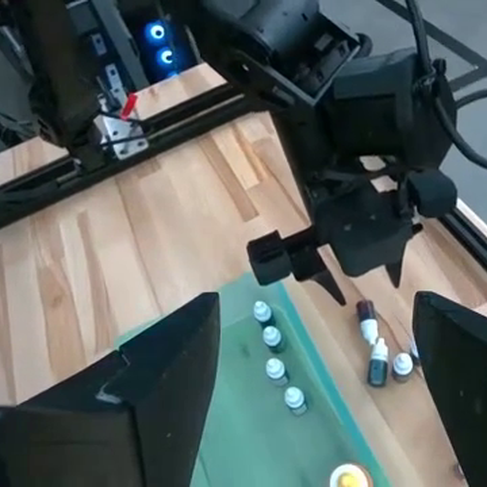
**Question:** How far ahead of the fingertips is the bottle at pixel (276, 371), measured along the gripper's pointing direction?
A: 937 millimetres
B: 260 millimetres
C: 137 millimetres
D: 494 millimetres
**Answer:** B

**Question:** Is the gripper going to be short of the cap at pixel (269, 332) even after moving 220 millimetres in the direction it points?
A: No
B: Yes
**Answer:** B

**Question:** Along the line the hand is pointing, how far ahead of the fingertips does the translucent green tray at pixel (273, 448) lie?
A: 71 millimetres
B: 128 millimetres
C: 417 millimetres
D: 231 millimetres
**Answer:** D

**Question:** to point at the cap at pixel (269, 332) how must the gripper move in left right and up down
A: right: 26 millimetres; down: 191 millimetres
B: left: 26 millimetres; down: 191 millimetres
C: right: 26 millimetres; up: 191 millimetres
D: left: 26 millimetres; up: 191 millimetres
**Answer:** B

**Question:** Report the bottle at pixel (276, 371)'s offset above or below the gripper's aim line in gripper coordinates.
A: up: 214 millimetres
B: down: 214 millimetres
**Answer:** B

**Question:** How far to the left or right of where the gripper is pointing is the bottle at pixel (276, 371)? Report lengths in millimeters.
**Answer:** Left: 18 millimetres

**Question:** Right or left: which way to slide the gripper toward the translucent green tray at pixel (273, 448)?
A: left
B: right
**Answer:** A

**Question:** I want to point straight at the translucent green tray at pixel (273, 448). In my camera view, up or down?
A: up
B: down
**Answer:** B

